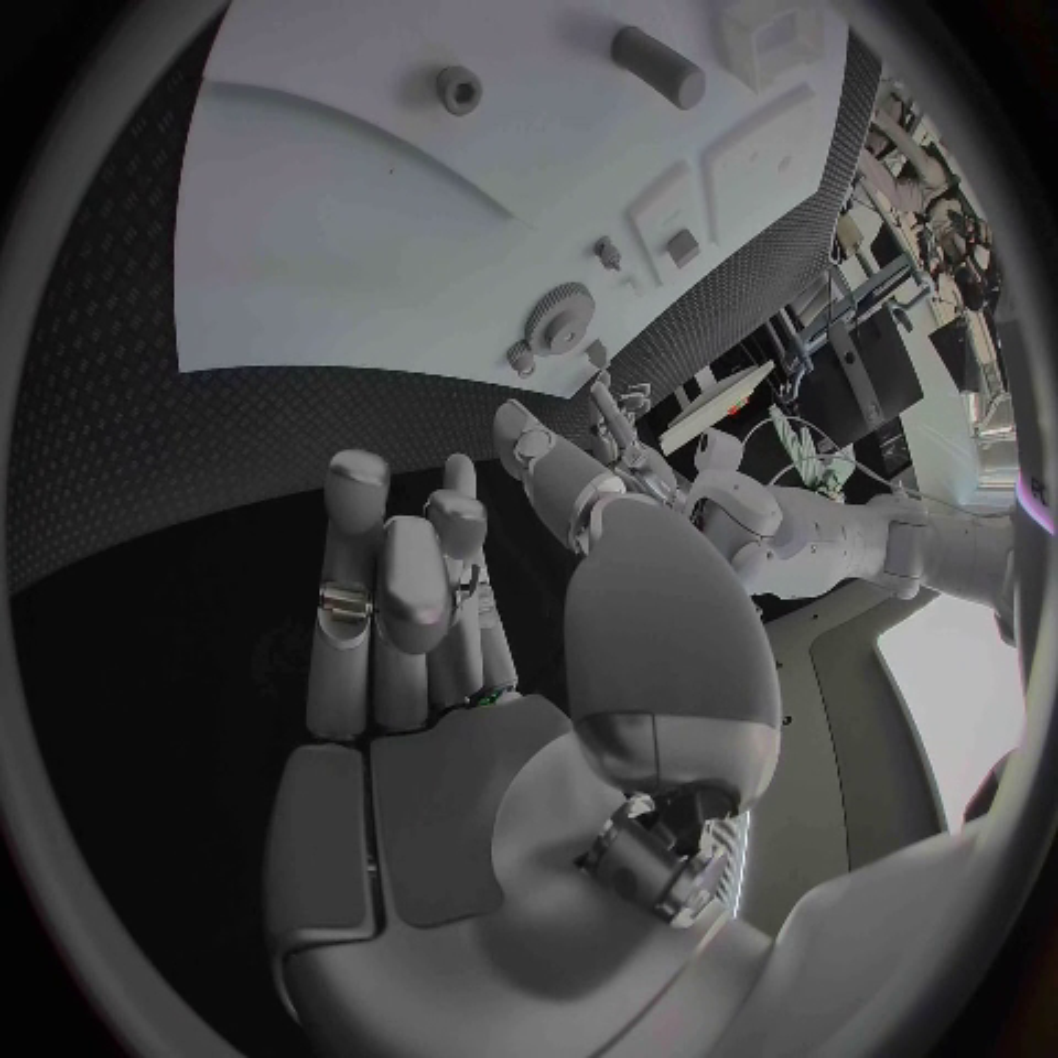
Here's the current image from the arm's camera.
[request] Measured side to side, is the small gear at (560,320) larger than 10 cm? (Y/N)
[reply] N
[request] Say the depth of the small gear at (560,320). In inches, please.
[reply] Roughly 7.9 in.
